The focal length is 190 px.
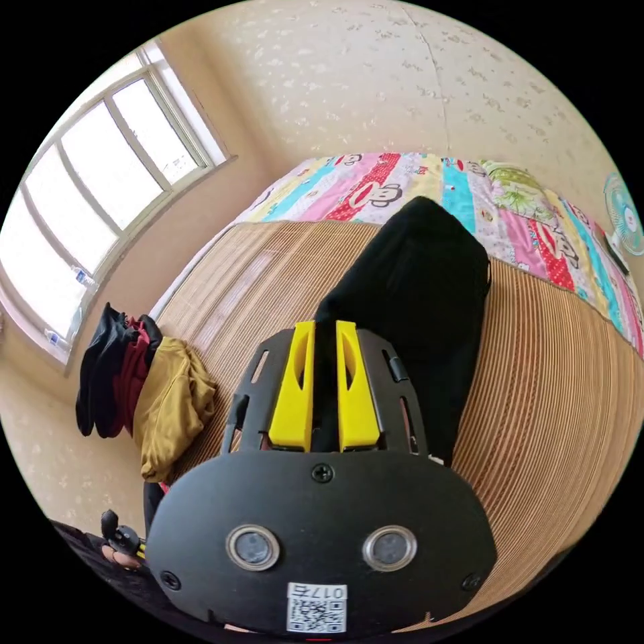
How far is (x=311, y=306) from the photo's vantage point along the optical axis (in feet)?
1.204

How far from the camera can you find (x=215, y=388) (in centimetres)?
34.2

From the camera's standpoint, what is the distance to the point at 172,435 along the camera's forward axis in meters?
0.241

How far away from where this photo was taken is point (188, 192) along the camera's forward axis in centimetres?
81.8
